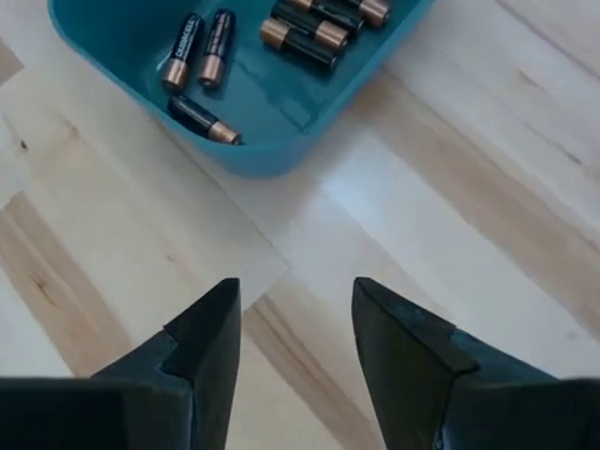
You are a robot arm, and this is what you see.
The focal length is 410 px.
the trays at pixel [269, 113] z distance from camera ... 243 mm.
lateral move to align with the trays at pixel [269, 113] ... Left 3 mm.
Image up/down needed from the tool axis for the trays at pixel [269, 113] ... Up.
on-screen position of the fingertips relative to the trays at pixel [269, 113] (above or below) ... Below.
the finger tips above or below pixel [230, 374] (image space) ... Above.
